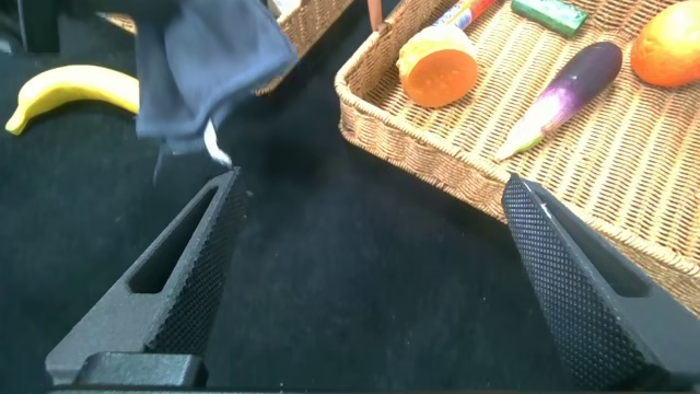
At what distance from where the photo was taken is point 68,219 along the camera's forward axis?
35.4 centimetres

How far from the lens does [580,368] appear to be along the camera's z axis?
84 millimetres

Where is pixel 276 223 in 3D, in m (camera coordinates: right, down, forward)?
(-0.069, 0.022, 0.343)

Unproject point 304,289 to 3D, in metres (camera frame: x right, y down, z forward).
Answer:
(-0.038, 0.079, 0.316)

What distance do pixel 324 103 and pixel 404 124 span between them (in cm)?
13.5

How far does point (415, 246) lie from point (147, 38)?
270mm

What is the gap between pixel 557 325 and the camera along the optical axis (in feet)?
0.309

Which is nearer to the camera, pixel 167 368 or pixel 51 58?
pixel 167 368

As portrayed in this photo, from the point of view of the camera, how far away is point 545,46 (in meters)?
0.411

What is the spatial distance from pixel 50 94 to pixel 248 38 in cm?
29.3

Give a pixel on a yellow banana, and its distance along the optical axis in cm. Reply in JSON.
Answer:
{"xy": [71, 88], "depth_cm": 39.6}

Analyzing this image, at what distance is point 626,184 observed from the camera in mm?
337

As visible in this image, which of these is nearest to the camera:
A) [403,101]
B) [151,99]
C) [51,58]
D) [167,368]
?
[167,368]

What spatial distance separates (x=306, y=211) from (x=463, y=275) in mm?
156

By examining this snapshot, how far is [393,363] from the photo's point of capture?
28.5 cm

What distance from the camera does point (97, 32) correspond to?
0.475m

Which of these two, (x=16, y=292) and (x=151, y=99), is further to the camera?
(x=16, y=292)

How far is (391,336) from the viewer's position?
0.295m
